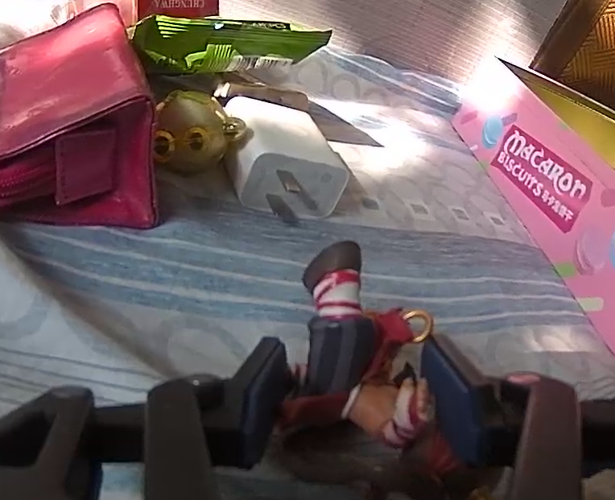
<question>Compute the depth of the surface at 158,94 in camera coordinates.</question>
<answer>25.9 cm</answer>
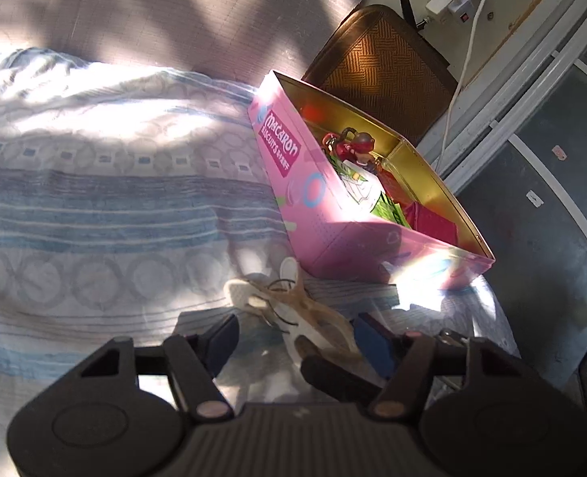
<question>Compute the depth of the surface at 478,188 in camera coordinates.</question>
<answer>58.2 cm</answer>
